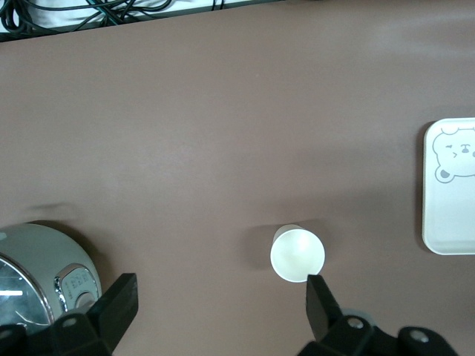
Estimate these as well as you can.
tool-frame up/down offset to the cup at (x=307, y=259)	down 3.2 in
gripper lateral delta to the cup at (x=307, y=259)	right 4.4 in
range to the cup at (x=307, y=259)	17.2 in
